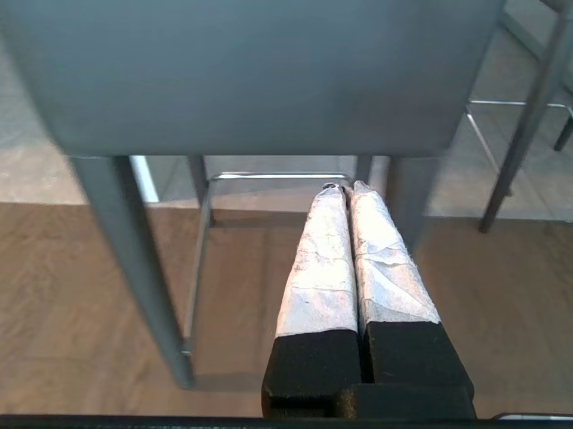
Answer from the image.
[request] How far does point (55, 130) lie from the point of view of this shot in centimeters?
[reply] 34 centimeters
[request] What's the distance from my viewpoint to point (483, 134) in centimeters?
[reply] 130 centimeters
[request] How far apart, point to point, are point (483, 134) and point (258, 233) in centimeters?
[reply] 88 centimeters
[request] Estimate the real-world distance between point (221, 200) and point (433, 33). Give it in centimeters.
[reply] 86 centimeters
[request] Depth-wise, point (264, 207) or point (433, 33): which comes first?
[reply] Point (433, 33)
[request] Along the viewing direction, how far away is point (258, 233) in centimeters?
[reply] 99 centimeters
